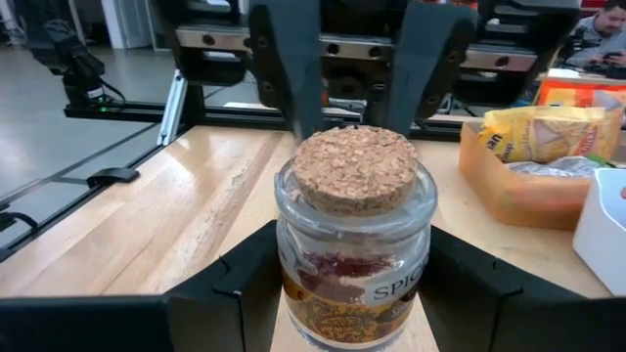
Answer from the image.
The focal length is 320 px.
distance from camera to the cork-stoppered spice jar at <355, 190> in cm?
6.7 centimeters.
Is the cork stopper at <355, 162> at a distance of less than 1.8 centimeters from the tips of the gripper fingers? Write 1 for yes and 0 for no.
0
In this camera frame, is the cork-stoppered spice jar at <355, 190> above or below where the gripper is pointing, i.e. should it move up or down?
Up.
